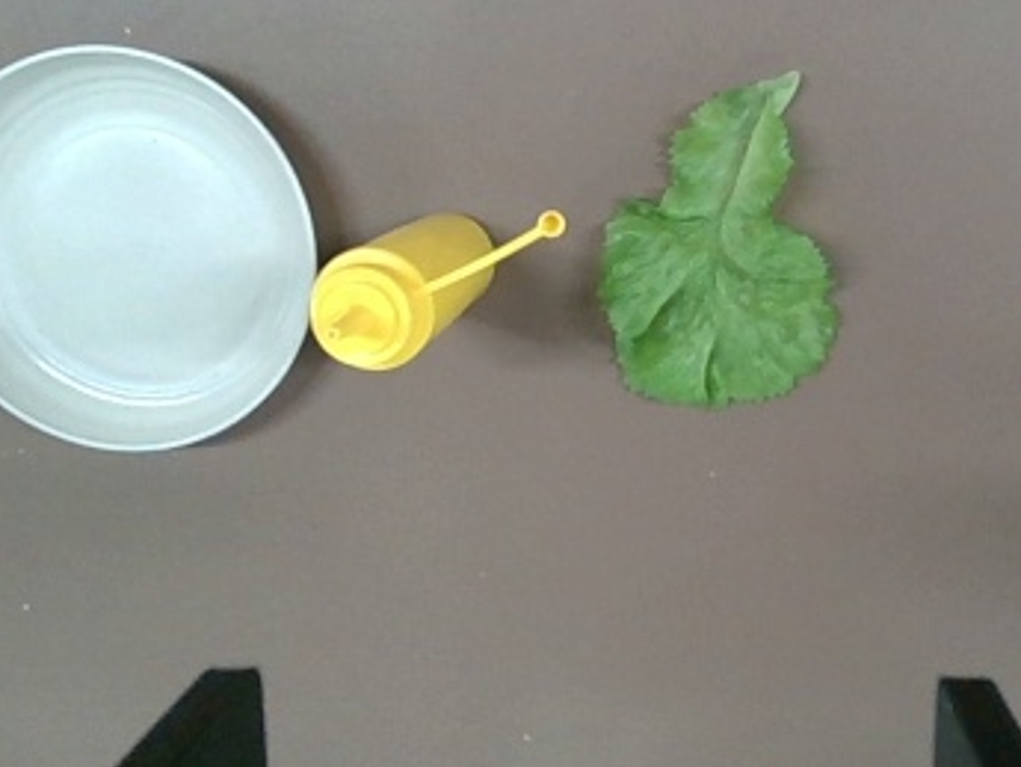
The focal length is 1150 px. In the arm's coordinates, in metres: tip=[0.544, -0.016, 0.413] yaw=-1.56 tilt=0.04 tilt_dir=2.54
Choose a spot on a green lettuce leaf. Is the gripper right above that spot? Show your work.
Green lettuce leaf: at (714, 294)
Where the gripper would land: (674, 287)
Error right in the picture ≈ 0.019 m
Error up in the picture ≈ -0.004 m
Picture right, in the arm's axes = (cos(yaw), sin(yaw)) = (cos(-1.56), sin(-1.56)) = (0.011, -1.000)
Picture up, in the arm's axes = (-sin(yaw), cos(yaw)) = (1.000, 0.011)
Move = error right × picture right + error up × picture up = 0.019 × (0.011, -1.000) + (-0.004) × (1.000, 0.011) = (-0.004, -0.019) m
Goal = tip + move = (0.544, -0.016) + (-0.004, -0.019) = (0.540, -0.035) m
Length of the move = √((-0.004)² + (-0.019)²) = 0.019 m
Lined up (within 0.02 m)? 0.019 < 0.02, so yes
